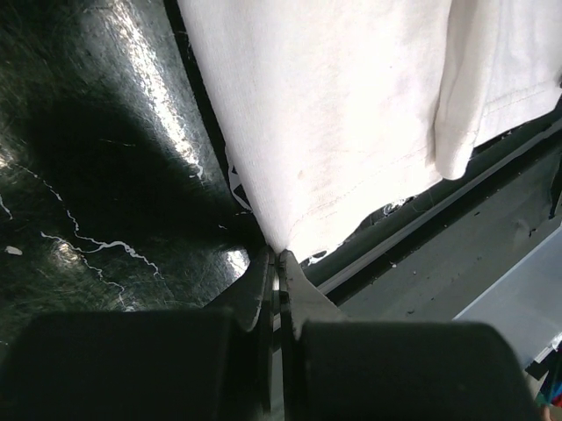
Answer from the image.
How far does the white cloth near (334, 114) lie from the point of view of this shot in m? The camera is 0.138 m from the white cloth near (334, 114).
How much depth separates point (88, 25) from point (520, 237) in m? About 0.224 m.
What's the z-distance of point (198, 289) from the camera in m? The camera is 0.148 m from point (198, 289).
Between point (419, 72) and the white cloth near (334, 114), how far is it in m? Estimated: 0.048 m.
